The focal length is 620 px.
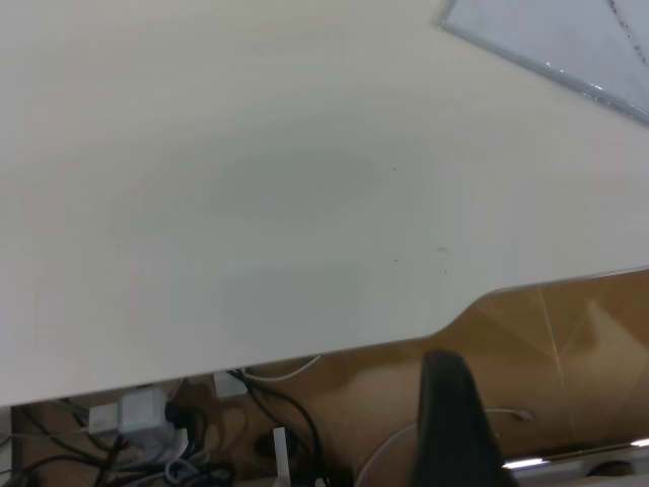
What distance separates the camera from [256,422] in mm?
1213

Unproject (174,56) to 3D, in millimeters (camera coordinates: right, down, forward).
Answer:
(-123, -153, 492)

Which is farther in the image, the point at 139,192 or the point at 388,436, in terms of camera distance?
the point at 388,436

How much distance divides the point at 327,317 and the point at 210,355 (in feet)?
0.285

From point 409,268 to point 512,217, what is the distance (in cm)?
8.6

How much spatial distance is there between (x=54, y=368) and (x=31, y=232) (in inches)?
4.02

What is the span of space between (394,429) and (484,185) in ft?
2.791

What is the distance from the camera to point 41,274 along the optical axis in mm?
454

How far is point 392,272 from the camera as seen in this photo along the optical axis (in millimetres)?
453

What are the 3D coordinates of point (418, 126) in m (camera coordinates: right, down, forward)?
(0.067, -0.096, 0.478)

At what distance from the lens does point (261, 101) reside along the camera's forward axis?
0.483 meters

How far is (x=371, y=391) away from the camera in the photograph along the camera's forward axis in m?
1.235

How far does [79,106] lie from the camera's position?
1.584 feet

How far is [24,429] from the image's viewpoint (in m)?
1.212

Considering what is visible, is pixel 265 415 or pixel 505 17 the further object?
pixel 265 415

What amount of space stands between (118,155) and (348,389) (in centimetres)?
85.8

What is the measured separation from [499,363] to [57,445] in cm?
89.2

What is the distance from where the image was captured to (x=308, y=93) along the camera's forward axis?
484 mm

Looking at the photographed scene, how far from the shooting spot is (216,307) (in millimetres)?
448

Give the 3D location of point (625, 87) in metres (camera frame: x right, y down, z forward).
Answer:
(0.226, -0.126, 0.483)
